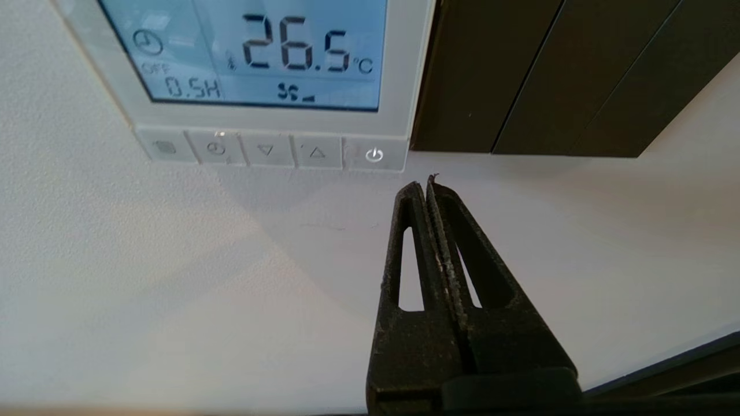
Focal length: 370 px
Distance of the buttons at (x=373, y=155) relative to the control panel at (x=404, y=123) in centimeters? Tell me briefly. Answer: Best guess: 1.6 centimetres.
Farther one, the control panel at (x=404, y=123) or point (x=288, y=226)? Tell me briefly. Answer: My answer is point (x=288, y=226).
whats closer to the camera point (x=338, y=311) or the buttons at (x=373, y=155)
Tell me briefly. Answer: The closer one is the buttons at (x=373, y=155).
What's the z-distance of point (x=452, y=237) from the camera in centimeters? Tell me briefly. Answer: The camera is 10.2 centimetres from point (x=452, y=237).
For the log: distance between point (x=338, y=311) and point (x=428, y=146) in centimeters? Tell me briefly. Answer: 16.8 centimetres
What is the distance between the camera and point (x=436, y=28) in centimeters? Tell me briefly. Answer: That's 9.1 centimetres.
